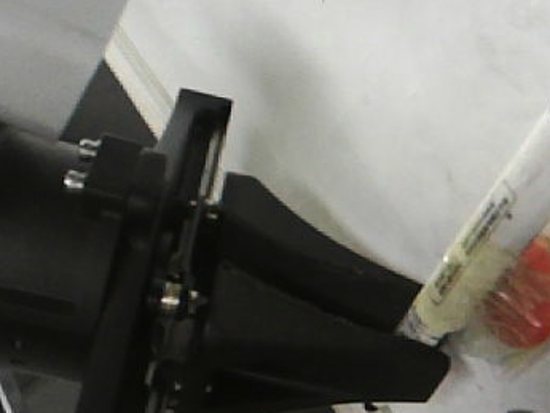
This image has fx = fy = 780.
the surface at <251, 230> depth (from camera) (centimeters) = 20.6
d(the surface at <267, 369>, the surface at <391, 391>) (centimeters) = 4.0
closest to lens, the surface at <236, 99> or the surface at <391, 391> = surface at <391, 391>
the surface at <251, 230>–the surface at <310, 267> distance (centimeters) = 1.9
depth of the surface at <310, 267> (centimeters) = 20.9
